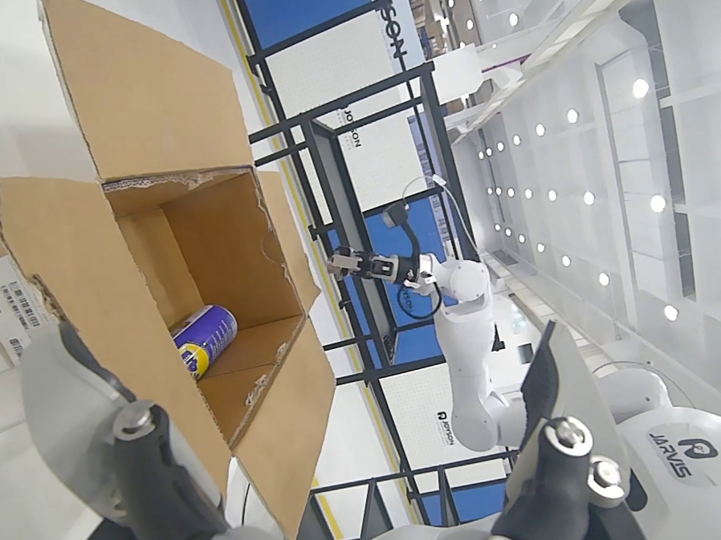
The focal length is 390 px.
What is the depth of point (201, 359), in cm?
45.8
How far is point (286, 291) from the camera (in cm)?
58.6
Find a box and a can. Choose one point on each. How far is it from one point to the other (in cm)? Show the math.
Box: at (177, 227), depth ≈ 56.1 cm
Can: at (206, 333), depth ≈ 48.7 cm
Gap in the image plane ≈ 16.8 cm
Depth gap = 56.1 − 48.7 = 7.4 cm
Straight-line distance = √(gap in the image plane² + depth gap²) = √(16.8² + 7.4²) = 18.4 cm
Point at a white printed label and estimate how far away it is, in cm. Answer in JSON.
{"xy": [10, 303], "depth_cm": 29.1}
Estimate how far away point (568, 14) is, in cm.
398.2
